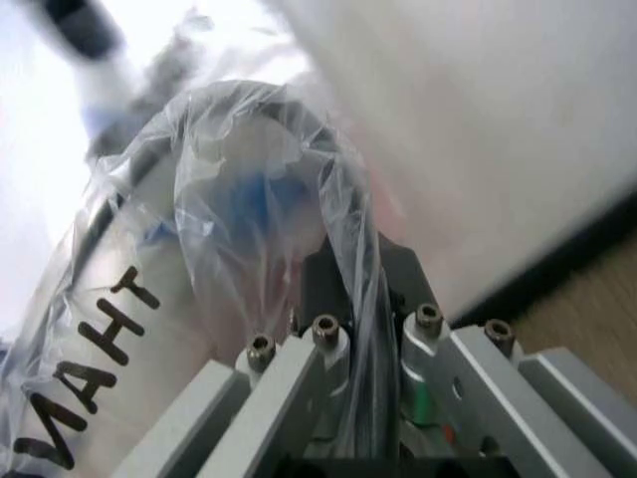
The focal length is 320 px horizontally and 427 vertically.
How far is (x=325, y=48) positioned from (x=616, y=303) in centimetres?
37.8

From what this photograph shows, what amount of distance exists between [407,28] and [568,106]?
185 mm

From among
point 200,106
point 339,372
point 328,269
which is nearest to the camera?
point 339,372

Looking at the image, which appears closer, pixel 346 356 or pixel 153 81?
pixel 346 356

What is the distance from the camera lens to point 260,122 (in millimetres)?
140

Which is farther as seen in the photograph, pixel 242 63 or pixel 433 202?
pixel 433 202

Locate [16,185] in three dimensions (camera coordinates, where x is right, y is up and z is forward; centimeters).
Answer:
(-39.0, 5.5, 41.6)

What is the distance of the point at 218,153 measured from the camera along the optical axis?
0.499 ft

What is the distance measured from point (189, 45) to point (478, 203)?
33.8 centimetres

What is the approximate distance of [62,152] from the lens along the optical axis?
0.345 meters

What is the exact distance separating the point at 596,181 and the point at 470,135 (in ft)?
0.505

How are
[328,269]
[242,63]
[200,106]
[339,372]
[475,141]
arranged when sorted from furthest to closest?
1. [475,141]
2. [242,63]
3. [200,106]
4. [328,269]
5. [339,372]

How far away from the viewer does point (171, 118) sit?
0.513 ft

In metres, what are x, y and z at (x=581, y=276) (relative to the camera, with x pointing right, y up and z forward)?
(0.325, -0.032, 0.390)

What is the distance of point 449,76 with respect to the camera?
0.336m

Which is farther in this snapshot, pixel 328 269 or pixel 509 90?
pixel 509 90

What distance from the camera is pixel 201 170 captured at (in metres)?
0.154

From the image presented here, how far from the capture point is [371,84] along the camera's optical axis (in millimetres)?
343

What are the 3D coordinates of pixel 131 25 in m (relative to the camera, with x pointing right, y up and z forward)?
(-0.184, 0.162, 0.319)

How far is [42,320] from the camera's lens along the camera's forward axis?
0.581ft

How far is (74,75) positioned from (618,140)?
1.920 ft

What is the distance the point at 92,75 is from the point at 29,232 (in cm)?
22.6

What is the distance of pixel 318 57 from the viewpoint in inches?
13.26
